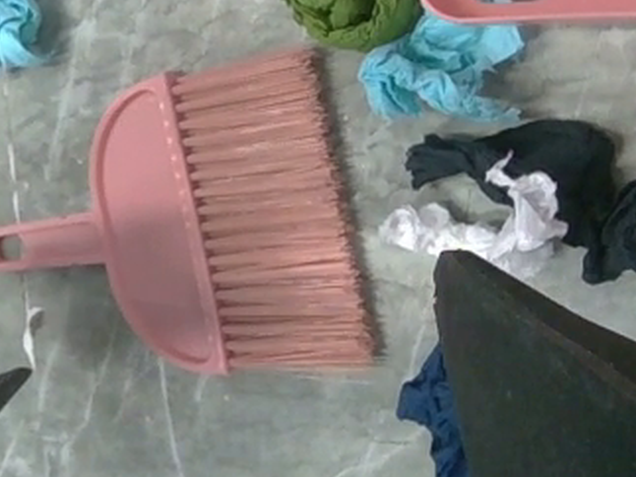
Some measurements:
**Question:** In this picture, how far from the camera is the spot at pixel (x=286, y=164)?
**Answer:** 308 millimeters

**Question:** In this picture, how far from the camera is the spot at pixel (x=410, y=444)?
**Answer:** 323 millimeters

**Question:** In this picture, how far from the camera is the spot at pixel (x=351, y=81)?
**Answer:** 301 millimeters

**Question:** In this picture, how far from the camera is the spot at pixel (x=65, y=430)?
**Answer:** 408 millimeters

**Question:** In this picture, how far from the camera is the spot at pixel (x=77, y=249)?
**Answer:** 359 millimeters

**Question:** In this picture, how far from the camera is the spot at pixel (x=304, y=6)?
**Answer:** 282 millimeters

